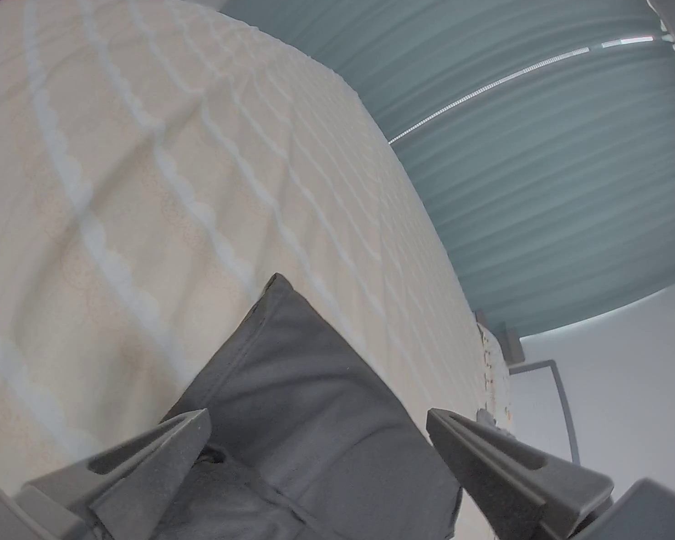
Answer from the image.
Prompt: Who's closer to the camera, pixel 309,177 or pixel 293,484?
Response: Pixel 293,484.

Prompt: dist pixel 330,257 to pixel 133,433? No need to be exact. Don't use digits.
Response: Twenty-five centimetres.

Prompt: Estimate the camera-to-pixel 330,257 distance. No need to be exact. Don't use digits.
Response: Twenty-eight centimetres.

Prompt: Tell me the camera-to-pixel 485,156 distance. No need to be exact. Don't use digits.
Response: One hundred seventeen centimetres.

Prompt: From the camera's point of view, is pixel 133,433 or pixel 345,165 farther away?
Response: Pixel 345,165.

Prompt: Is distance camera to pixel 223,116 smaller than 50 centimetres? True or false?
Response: True.

